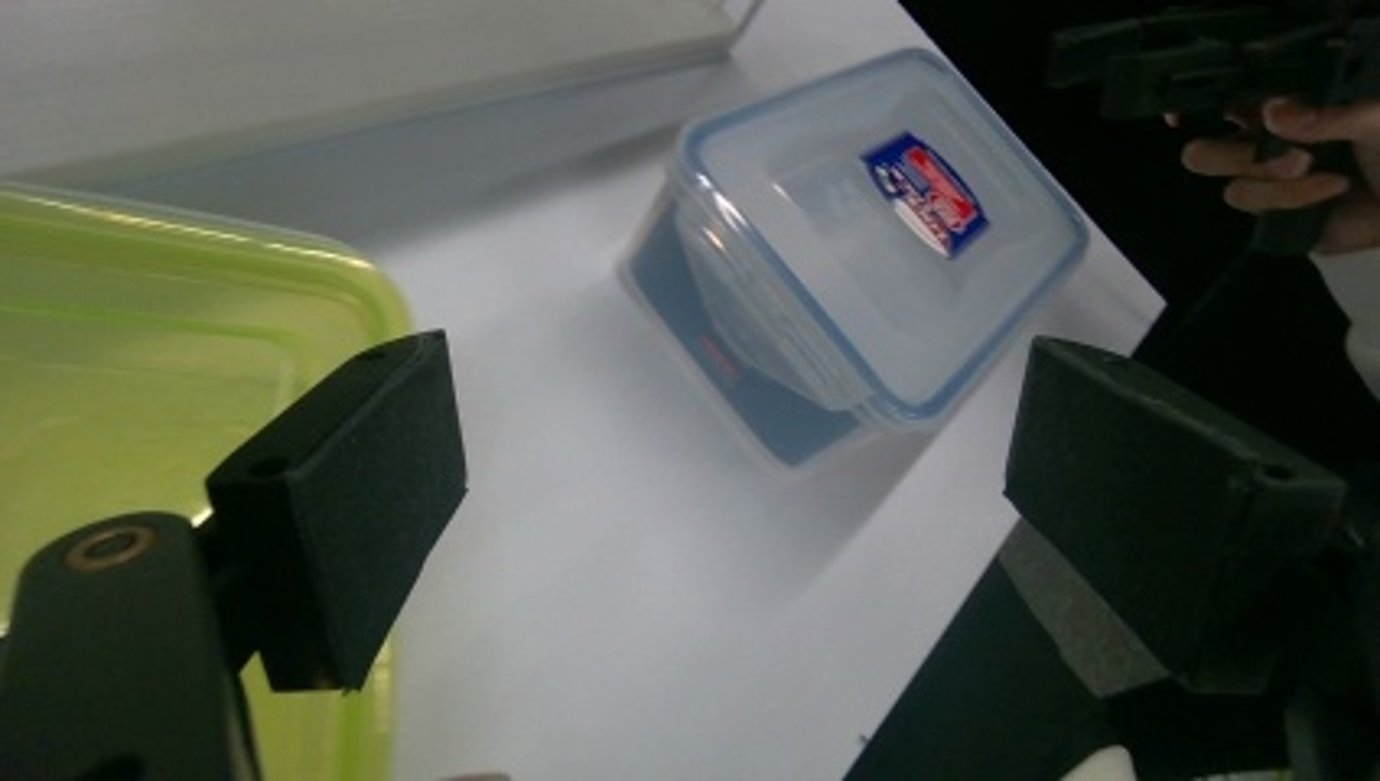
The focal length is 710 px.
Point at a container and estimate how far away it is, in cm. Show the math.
Pixel: (883, 232)
Opposite edges: (740, 108), (991, 359)
Size in pixels = √((991 − 740)² + (359 − 108)²) = 355 px
True size ≈ 12.1 cm
Distance from the camera = focal length × true size ÷ size in pixels = 710 × 12.1 ÷ 355 = 24.2 cm
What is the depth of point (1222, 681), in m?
0.075
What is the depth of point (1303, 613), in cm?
6.7
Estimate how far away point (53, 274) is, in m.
0.144
